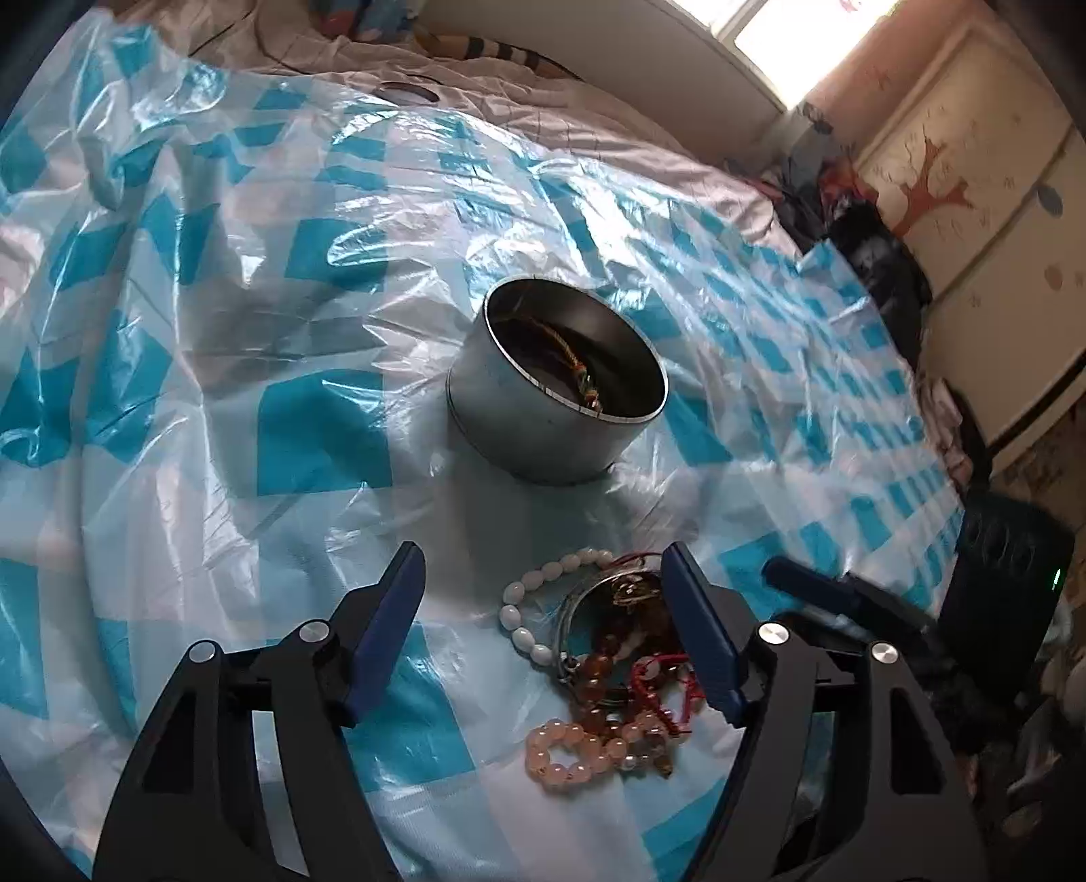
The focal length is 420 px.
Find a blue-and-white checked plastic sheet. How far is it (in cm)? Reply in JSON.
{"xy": [246, 273], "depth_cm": 15.6}
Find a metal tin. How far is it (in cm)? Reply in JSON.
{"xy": [510, 402], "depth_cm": 16.5}
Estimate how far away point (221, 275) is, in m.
0.149
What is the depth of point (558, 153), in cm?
53.0
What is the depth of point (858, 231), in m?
0.740
